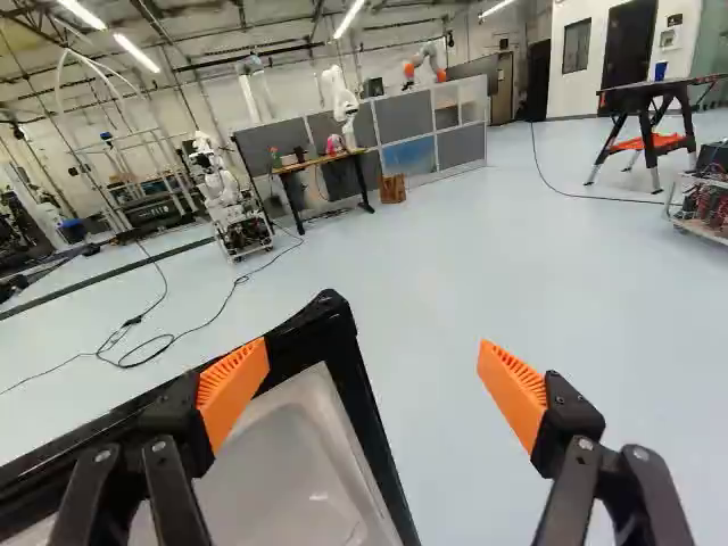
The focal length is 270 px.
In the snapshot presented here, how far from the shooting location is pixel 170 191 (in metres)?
4.590

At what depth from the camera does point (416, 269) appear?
1.920 metres

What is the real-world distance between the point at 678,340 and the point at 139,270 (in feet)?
14.962

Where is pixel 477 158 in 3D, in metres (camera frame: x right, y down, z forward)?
(1.590, -1.992, 4.252)

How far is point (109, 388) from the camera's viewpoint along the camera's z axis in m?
1.428

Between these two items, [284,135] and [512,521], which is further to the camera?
[284,135]

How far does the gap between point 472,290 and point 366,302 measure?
24.86 inches

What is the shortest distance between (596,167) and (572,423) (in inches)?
134.87

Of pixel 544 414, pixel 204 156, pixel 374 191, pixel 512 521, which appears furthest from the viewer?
pixel 374 191

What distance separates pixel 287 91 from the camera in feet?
21.962

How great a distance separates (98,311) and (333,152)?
9.265ft

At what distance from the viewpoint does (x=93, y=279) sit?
3.216 metres

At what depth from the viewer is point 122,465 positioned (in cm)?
9.7

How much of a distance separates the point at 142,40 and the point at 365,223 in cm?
700.0

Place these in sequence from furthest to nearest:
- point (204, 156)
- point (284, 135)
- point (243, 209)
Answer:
point (284, 135), point (243, 209), point (204, 156)

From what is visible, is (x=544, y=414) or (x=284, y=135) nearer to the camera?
(x=544, y=414)

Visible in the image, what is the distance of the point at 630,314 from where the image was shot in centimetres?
119.3

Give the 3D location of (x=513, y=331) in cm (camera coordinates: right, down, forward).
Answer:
(62.7, 21.1, 123.6)

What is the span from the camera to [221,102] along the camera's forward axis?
642.3 centimetres

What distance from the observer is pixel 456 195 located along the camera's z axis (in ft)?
10.892

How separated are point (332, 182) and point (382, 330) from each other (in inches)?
106.64

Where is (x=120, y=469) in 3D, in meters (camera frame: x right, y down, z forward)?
(-0.094, 0.068, 0.096)

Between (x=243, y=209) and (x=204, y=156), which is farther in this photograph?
(x=243, y=209)
